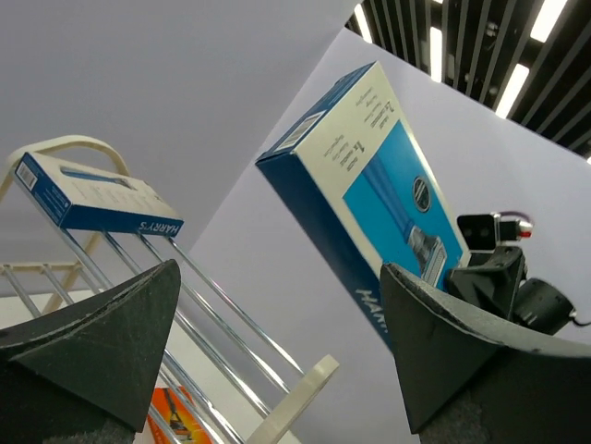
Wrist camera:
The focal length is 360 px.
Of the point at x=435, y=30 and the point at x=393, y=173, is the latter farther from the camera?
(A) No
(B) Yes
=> A
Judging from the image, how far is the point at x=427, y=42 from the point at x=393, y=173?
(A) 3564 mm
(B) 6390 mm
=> A
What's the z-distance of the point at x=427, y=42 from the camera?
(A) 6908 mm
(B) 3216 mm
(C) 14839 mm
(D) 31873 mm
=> B
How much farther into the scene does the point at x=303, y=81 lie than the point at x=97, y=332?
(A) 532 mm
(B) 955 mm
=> B
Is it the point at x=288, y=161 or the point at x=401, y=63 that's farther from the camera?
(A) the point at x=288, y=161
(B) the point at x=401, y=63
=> B
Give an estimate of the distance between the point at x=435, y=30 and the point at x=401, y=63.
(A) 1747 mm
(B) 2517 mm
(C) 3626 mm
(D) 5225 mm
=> B
